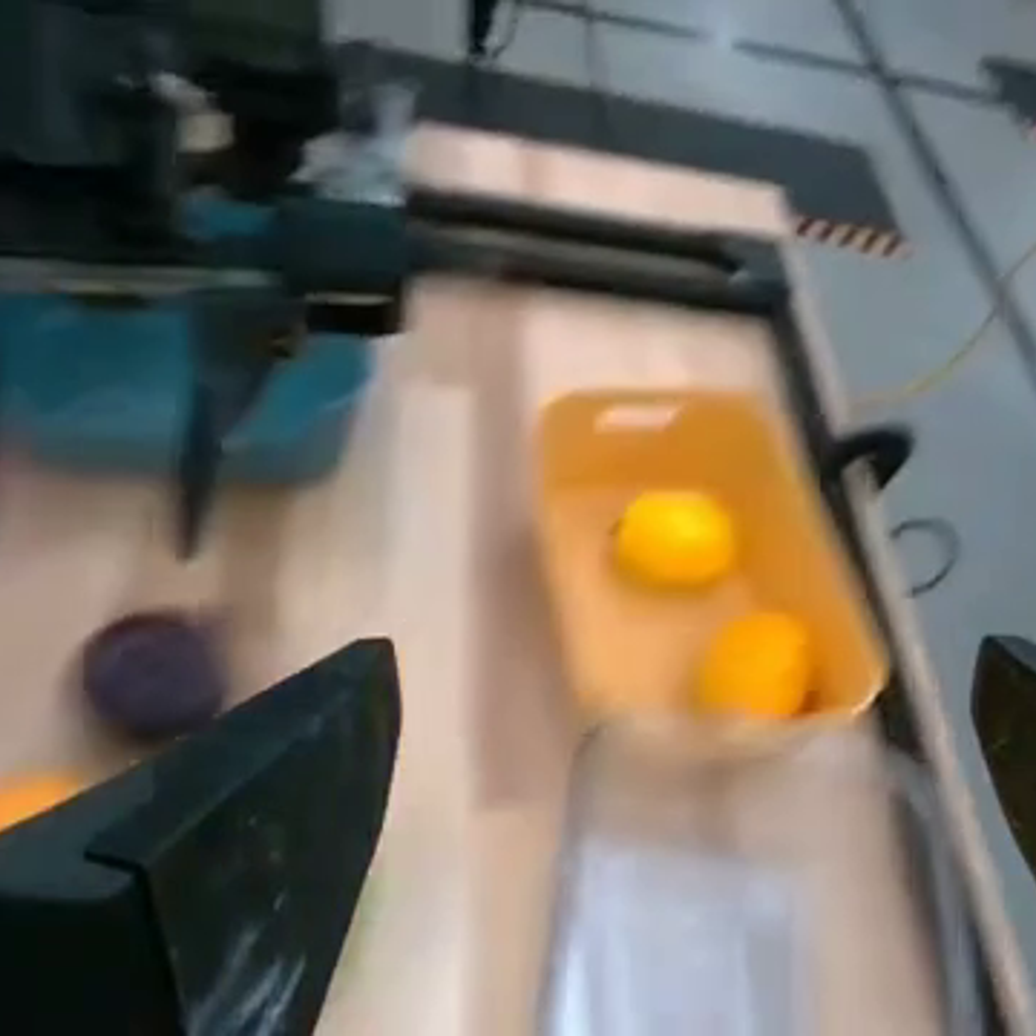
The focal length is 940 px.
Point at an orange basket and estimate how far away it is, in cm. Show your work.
Position in the image: (631, 444)
Edge pixels: (551, 597), (833, 529)
Size in pixels = sqrt((833 - 551)^2 + (597 - 529)^2) = 290 px
Actual size ≈ 15.5 cm
Distance = focal length * actual size / size in pixels = 940 * 15.5 / 290 = 50.2 cm
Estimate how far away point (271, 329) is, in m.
0.268
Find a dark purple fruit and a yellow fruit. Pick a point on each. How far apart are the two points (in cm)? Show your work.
Dark purple fruit: at (151, 674), depth ≈ 38.7 cm
Yellow fruit: at (677, 533), depth ≈ 51.0 cm
Offset across the image ≈ 23.5 cm
Depth offset = 51.0 - 38.7 = 12.3 cm
Distance = sqrt(offset across the image^2 + depth offset^2) = sqrt(23.5^2 + 12.3^2) = 26.5 cm
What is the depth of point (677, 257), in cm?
70.7
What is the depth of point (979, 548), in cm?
185.2
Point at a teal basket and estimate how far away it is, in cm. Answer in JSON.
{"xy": [93, 364], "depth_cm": 50.8}
